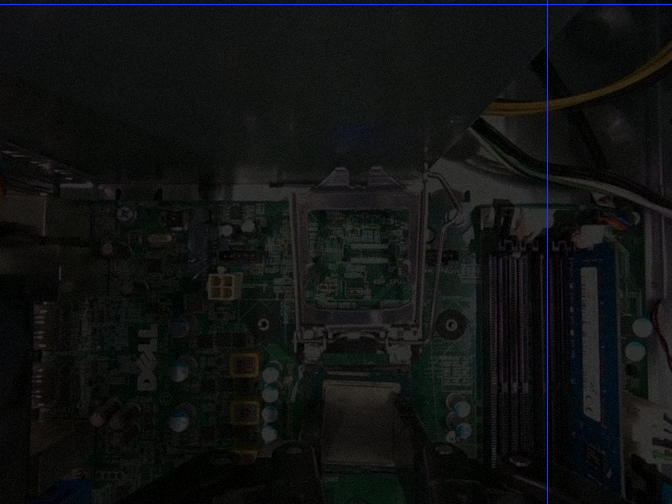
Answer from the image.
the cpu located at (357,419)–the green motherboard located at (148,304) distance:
9.4 cm.
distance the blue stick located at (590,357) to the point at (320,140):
12.1 cm.
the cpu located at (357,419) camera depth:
15.9 cm.
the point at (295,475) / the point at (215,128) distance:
8.8 cm.
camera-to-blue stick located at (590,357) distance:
14.7 cm.
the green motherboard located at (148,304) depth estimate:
16.6 cm.
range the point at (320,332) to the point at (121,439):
8.4 cm.
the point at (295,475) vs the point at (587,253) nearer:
The point at (295,475).
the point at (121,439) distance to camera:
15.3 cm.
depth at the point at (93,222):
16.8 cm.
